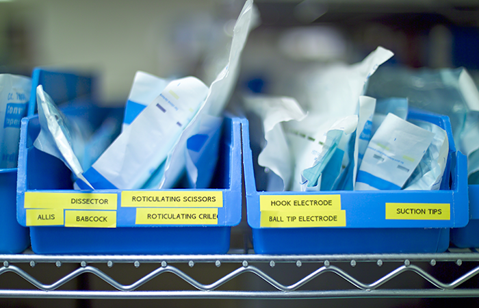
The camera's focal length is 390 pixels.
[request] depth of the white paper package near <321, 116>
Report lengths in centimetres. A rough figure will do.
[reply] 35 centimetres
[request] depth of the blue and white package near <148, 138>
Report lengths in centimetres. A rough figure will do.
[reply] 31 centimetres
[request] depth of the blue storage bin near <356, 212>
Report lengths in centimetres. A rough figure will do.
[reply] 28 centimetres
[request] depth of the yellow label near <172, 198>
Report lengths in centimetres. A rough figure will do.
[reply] 28 centimetres
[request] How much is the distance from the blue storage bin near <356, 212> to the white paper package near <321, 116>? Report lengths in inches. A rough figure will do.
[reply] 4 inches
